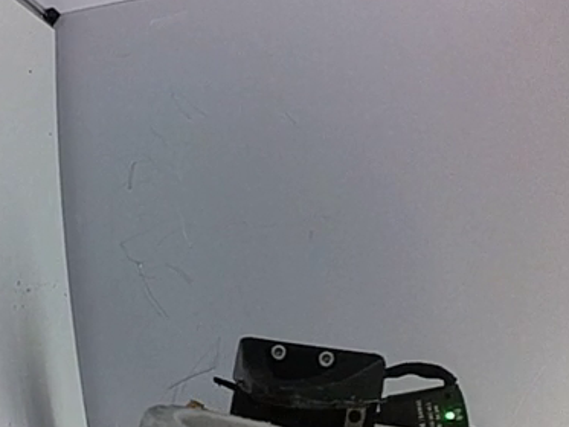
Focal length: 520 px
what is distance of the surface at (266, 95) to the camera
It's roughly 80.4 cm from the lens.
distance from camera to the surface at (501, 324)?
Maybe 78.4 cm.
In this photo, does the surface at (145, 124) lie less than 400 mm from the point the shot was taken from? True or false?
false
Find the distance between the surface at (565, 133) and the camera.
Roughly 78.9 cm.
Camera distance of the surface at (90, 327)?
It's about 79.4 cm away.
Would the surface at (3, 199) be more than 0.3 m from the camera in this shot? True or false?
true
